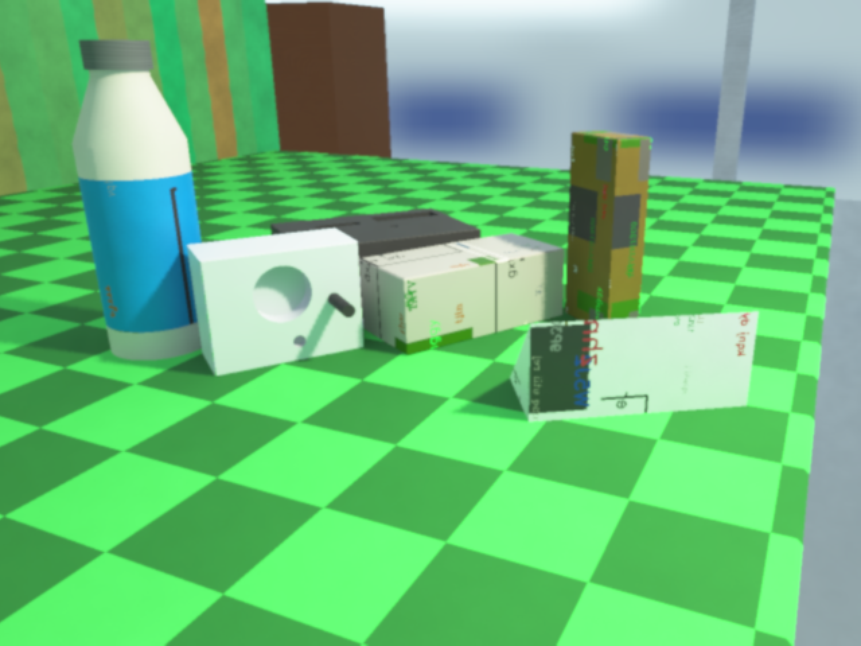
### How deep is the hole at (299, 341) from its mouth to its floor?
About 0.2 in

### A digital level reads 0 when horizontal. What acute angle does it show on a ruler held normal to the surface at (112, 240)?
About 0 degrees

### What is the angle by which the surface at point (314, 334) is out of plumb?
About 0 degrees

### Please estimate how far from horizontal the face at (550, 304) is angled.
About 90 degrees

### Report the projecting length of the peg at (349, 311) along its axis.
About 0.9 in

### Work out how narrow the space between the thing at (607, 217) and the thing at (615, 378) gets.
About 1.9 in

